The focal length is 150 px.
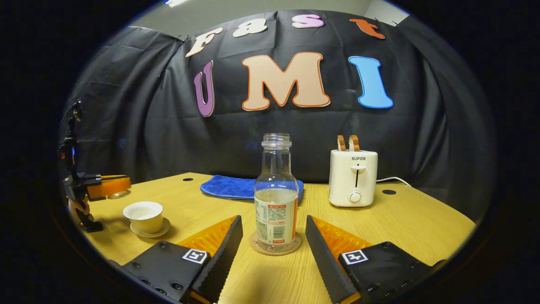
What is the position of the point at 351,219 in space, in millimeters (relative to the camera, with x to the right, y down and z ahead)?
(184, 176, 266)

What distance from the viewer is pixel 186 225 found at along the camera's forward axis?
0.803ft

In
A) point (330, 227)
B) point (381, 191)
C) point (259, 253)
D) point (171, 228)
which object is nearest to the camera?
point (330, 227)

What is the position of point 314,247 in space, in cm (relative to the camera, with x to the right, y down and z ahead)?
(3.7, 9.2, 9.6)

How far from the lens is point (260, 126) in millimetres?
634

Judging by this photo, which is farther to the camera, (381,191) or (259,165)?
(259,165)

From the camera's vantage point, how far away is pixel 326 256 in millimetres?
69

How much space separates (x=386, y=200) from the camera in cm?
32.1

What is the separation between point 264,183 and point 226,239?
0.095 meters

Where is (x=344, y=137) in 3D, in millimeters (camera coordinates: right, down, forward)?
(291, -66, 521)

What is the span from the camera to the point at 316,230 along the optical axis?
10.6cm

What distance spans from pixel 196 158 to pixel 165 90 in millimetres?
676

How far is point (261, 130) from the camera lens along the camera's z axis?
634mm

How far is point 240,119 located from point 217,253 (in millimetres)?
648

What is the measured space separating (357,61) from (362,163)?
1.789 ft

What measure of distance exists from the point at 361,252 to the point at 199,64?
1154mm

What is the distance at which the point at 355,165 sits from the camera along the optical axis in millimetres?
310

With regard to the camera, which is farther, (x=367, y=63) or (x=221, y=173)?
(x=221, y=173)

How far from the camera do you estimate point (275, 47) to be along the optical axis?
22.27 inches

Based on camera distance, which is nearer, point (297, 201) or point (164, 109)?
point (297, 201)

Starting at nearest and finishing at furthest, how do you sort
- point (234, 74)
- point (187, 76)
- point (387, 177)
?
point (387, 177), point (234, 74), point (187, 76)

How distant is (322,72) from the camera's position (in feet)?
1.676

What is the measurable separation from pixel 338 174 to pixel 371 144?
0.291 metres
